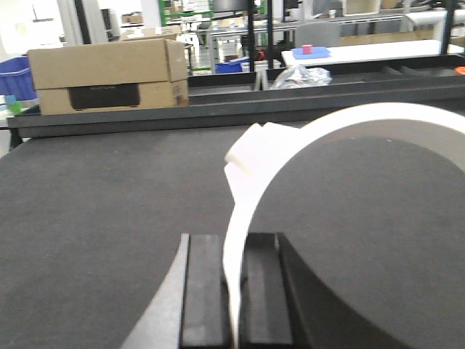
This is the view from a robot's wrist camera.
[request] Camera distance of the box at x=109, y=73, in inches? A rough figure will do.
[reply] Around 44 in.
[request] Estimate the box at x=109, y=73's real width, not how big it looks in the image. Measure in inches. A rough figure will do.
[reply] Approximately 8 in.
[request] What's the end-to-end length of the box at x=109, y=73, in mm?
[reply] About 484 mm, I think.
